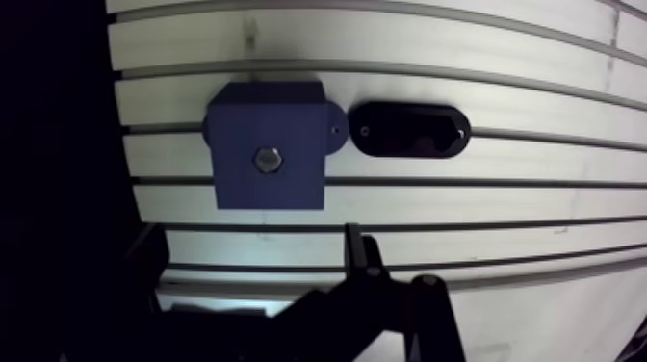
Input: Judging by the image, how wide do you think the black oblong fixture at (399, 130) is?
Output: Around 4.4 centimetres across.
